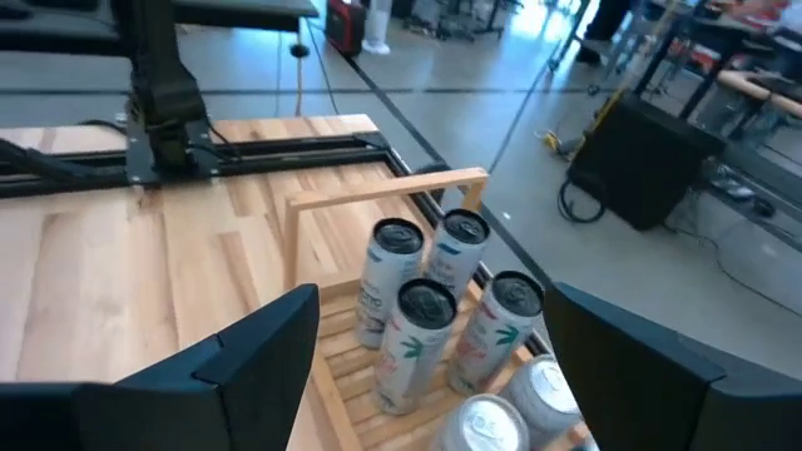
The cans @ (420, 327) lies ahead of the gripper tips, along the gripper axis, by 19 centimeters.
